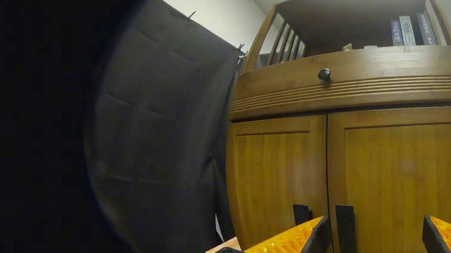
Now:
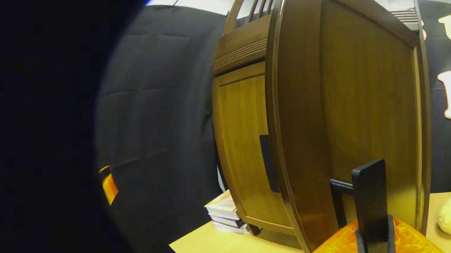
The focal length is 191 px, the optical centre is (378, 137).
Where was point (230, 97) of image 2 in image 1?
[250, 151]
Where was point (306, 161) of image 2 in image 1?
out of view
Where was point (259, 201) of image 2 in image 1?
out of view
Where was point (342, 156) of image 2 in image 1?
out of view
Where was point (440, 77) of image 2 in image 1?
out of view
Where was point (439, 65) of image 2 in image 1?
out of view
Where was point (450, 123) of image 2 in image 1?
out of view
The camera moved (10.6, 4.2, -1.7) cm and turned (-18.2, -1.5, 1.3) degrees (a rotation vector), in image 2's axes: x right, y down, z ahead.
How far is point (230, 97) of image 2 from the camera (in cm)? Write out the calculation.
Same point in image 1: (250, 151)
Lens distortion: too large to triangulate
Depth by eye: about 37.1 cm
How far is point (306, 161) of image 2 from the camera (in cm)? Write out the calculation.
Same point in image 1: out of view, so can't triangulate
Depth by eye: about 13.0 cm
